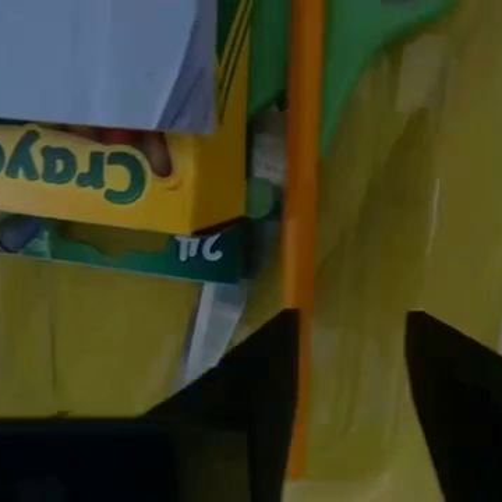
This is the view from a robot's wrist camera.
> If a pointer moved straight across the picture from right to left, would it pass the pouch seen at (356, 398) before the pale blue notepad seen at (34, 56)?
yes
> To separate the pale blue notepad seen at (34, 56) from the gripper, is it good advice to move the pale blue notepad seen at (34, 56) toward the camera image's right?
no
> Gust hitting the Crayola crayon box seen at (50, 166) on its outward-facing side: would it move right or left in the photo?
right
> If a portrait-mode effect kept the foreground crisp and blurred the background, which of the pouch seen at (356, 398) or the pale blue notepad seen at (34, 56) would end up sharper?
the pale blue notepad
